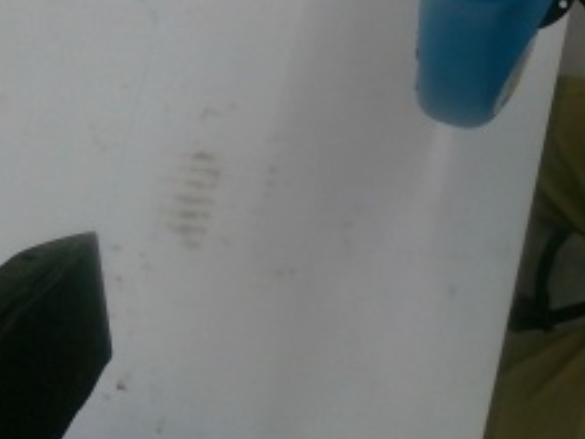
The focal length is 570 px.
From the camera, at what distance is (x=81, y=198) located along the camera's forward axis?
0.44 meters

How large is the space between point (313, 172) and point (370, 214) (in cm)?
5.2

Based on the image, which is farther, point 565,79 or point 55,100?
point 565,79

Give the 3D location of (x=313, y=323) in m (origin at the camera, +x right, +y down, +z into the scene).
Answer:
(0.015, 0.074, 0.402)

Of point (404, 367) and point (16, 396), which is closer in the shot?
point (16, 396)

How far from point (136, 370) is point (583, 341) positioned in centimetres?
40.7

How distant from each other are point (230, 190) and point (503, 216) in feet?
0.65

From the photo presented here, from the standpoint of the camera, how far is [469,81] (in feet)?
0.70

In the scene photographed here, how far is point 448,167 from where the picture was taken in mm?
400

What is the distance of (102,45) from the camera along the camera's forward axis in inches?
17.62

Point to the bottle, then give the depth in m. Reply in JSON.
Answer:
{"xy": [482, 24], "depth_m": 0.170}

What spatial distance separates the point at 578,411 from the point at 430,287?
0.22 m

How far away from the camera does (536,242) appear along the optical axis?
0.92 m

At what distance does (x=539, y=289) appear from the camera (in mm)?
904

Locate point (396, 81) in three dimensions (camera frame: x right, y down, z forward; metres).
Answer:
(0.076, -0.101, 0.412)

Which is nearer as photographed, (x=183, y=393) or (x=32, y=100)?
(x=183, y=393)

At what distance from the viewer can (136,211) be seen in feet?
1.41

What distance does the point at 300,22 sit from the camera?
428 millimetres
